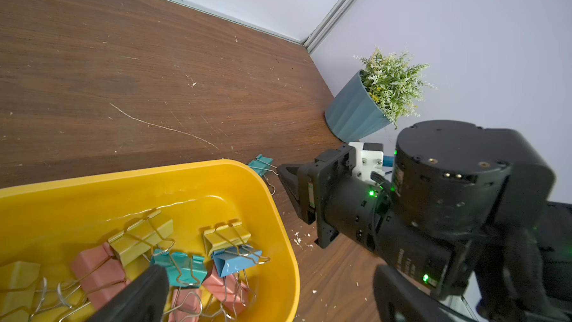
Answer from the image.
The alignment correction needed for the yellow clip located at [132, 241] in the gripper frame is 5.0 inches left and 3.0 inches down.
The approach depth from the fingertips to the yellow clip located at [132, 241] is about 3.1 inches.
